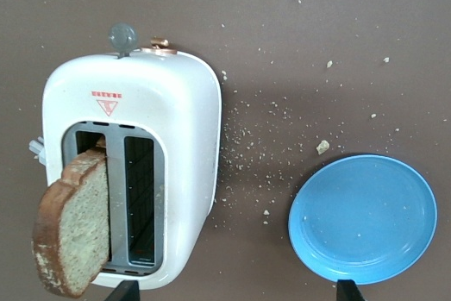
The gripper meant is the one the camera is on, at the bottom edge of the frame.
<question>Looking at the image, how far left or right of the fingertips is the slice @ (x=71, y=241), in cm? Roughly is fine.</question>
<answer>left by 13 centimetres</answer>
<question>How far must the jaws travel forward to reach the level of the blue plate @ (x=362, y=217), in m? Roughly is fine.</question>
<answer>0.30 metres</answer>
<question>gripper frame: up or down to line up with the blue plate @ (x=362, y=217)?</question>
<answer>down</answer>
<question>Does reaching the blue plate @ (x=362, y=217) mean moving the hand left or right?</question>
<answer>right</answer>
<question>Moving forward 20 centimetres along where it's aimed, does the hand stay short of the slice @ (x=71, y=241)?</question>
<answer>no</answer>
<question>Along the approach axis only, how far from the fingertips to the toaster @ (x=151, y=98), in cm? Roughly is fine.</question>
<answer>11 centimetres</answer>
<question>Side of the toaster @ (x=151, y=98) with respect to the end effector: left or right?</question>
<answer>left</answer>
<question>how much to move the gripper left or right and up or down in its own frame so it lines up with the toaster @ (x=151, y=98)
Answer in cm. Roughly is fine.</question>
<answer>left by 8 centimetres, up by 10 centimetres</answer>
